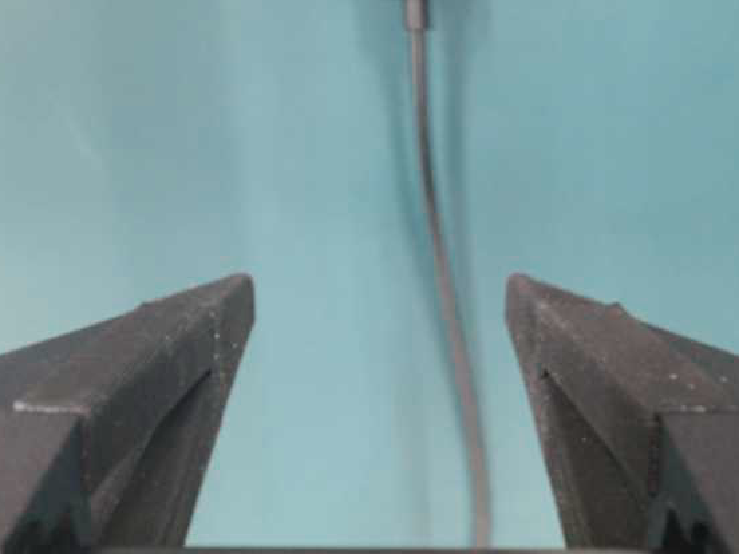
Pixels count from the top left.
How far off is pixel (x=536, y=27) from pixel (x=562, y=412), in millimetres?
It comes to 114 millimetres.
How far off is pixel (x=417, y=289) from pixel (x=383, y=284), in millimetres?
It comes to 9 millimetres.
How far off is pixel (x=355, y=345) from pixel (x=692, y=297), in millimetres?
It comes to 89 millimetres.
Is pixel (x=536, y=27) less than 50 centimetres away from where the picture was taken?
Yes
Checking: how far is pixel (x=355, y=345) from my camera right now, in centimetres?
Depth: 21.8 centimetres.
